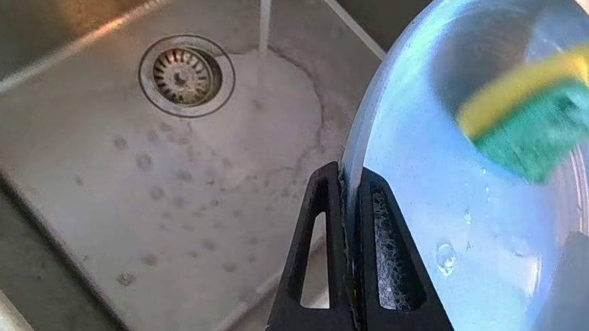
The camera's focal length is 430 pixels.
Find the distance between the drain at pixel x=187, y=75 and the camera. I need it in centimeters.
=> Its depth is about 59.7 centimeters.
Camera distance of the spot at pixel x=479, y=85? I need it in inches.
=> Roughly 7.4 inches.
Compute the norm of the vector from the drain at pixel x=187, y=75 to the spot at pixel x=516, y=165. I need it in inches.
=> Straight line: 19.2 inches.
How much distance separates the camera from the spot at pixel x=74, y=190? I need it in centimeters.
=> Roughly 50.8 centimeters.
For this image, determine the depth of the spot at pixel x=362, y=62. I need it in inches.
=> Roughly 25.7 inches.
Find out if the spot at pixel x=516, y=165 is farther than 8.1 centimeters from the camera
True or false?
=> True.
